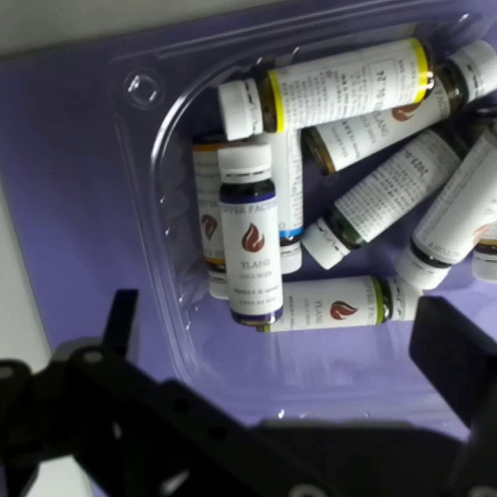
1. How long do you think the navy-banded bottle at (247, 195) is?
8.1 cm
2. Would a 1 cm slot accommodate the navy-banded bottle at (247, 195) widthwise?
no
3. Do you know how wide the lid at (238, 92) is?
1.5 cm
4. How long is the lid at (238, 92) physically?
2.1 cm
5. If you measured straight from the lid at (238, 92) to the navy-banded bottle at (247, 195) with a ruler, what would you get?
4.0 cm
